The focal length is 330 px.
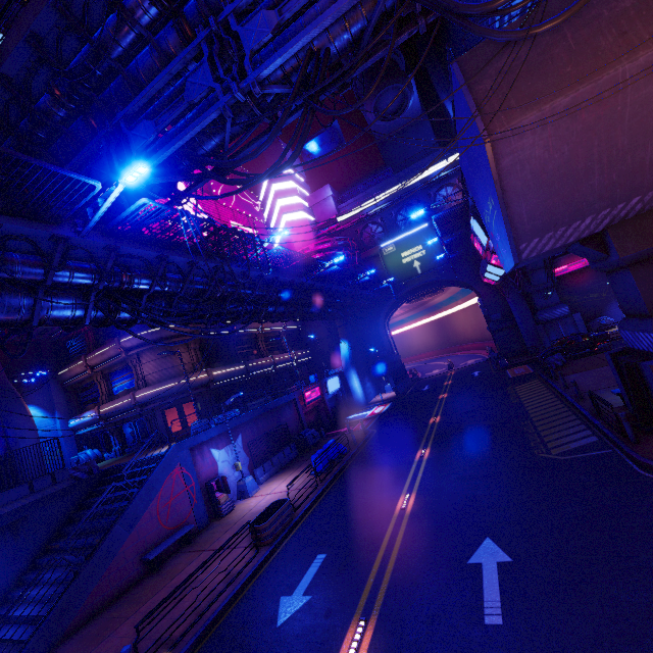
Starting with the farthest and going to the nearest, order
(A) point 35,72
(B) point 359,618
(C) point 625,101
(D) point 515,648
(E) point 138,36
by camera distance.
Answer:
(A) point 35,72
(E) point 138,36
(C) point 625,101
(B) point 359,618
(D) point 515,648

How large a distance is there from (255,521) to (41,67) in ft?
60.2

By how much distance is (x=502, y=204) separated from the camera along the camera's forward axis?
10.9 meters

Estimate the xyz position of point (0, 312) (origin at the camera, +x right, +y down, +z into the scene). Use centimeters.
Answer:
(-949, -40, 950)

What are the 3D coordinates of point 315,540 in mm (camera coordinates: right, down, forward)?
(-416, 8301, 12680)

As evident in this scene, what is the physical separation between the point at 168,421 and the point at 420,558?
23.5 m

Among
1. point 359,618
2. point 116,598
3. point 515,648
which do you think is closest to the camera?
point 515,648

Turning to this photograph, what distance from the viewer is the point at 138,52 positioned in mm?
11492

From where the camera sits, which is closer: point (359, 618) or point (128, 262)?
point (359, 618)

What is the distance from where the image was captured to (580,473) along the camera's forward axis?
36.5ft

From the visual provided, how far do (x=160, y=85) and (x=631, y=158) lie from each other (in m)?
14.7

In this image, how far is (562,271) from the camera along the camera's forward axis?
36062mm

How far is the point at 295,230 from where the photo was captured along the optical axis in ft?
156

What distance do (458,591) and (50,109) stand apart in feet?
64.1

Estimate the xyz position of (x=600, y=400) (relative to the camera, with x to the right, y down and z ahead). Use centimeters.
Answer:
(1094, 295, 1304)

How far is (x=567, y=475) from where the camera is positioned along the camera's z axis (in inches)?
443

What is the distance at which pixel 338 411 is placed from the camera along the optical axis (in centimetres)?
3750

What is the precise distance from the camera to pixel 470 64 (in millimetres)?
9781

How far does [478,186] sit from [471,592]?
13899 mm

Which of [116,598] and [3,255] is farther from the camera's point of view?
[116,598]

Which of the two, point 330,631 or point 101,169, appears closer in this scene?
point 330,631

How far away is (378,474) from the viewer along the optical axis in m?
17.0

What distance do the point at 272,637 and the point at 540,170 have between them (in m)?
15.4
